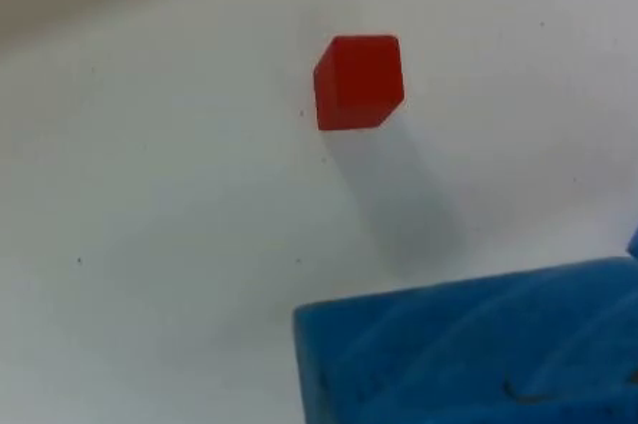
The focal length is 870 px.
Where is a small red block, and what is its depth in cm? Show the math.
Pixel: (359, 86)
Opposite edges: (359, 36), (359, 128)
Span in the image = 128 - 36 = 92 px
True span ≈ 3.8 cm
Distance = focal length · true span / span in the image = 870 · 3.8 / 92 = 35.9 cm
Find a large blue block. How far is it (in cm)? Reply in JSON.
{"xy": [479, 410], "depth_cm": 8.9}
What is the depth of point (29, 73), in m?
0.36
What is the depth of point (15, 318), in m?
0.35
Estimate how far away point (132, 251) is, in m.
0.36
